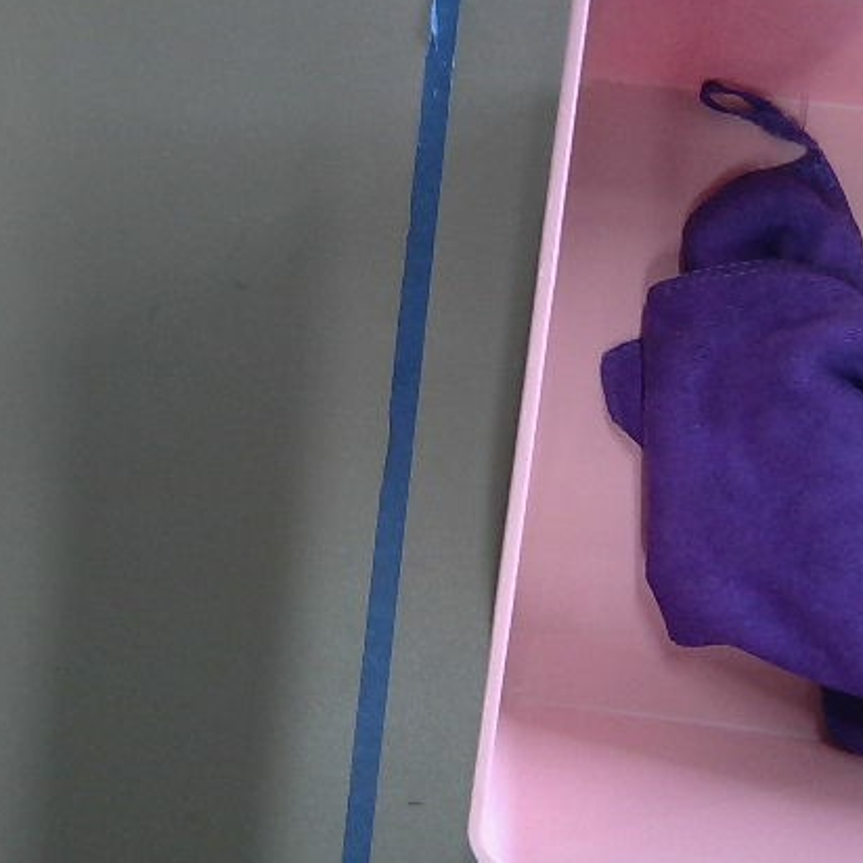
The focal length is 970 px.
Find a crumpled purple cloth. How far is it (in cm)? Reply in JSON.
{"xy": [849, 510], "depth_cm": 30.8}
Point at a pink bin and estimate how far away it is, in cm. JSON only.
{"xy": [545, 489], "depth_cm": 34.8}
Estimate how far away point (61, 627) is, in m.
0.359
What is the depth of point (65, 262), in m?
0.354
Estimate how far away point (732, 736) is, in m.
0.346
